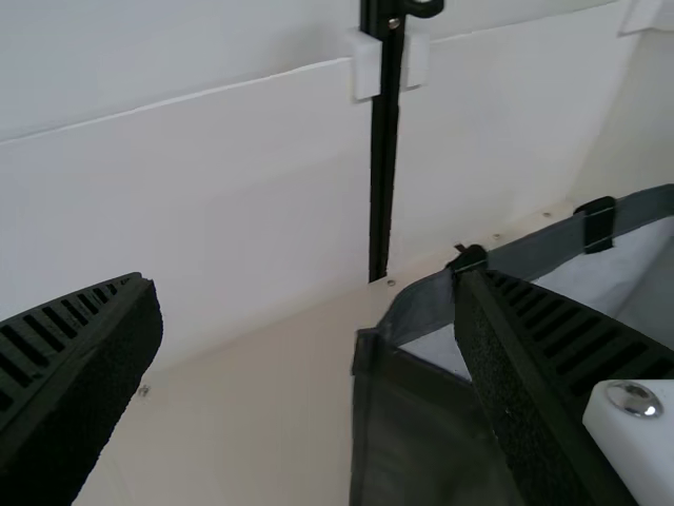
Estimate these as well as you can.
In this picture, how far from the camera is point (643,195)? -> 11.4 inches.
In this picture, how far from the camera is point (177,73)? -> 16.3 inches.
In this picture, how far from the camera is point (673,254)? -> 13.0 inches.
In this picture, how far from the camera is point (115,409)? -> 3.6 inches.
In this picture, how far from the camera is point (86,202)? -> 17.3 inches.
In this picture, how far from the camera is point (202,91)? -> 17.1 inches.
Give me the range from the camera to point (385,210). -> 25.6 inches.
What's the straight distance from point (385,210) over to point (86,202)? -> 16.0 inches.
